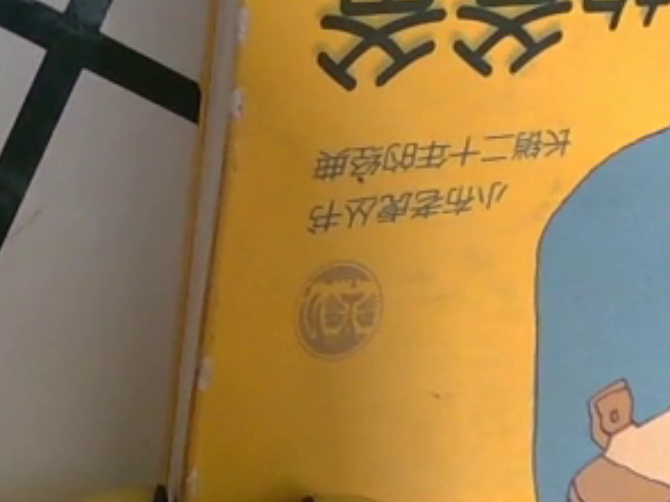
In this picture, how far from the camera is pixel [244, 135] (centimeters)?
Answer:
8.0 cm
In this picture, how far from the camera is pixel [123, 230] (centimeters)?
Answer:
9.2 cm
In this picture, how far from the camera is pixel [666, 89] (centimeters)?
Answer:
10.2 cm
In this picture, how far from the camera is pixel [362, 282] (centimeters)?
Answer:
9.0 cm
